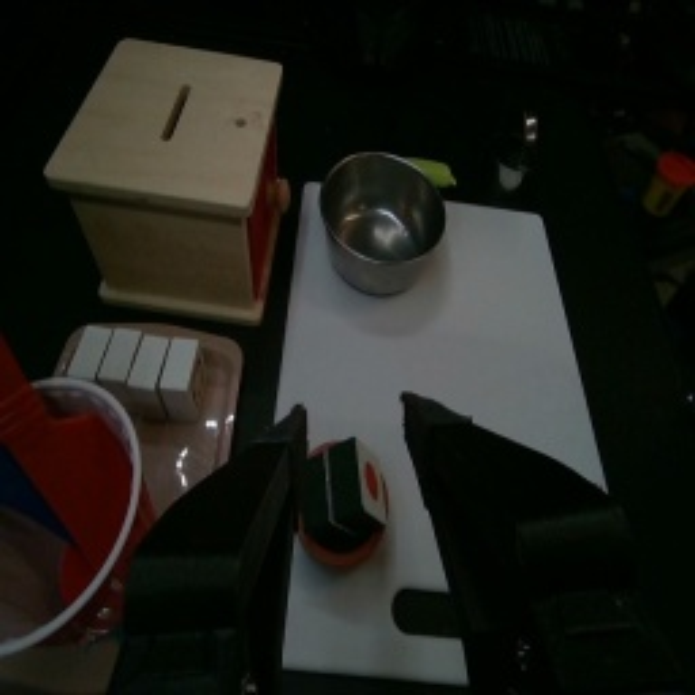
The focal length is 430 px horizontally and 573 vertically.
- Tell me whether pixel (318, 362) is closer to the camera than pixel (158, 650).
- no
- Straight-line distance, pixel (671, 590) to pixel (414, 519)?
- Around 19.3 centimetres.
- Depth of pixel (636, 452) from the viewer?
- The depth is 35.6 centimetres.
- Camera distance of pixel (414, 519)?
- 31.8 centimetres.
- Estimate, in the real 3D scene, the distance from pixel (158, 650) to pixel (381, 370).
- About 31.1 centimetres apart.
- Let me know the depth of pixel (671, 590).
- 31.1 centimetres, roughly.
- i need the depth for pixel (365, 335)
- Somewhere near 38.7 centimetres.
